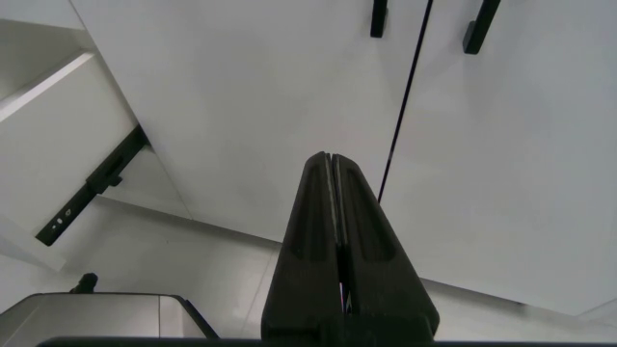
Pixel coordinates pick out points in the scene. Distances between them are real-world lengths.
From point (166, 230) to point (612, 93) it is 851 millimetres.
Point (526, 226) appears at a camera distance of 425 millimetres.
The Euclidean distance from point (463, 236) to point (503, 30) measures 324 millimetres.
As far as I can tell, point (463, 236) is 484 millimetres from the camera.
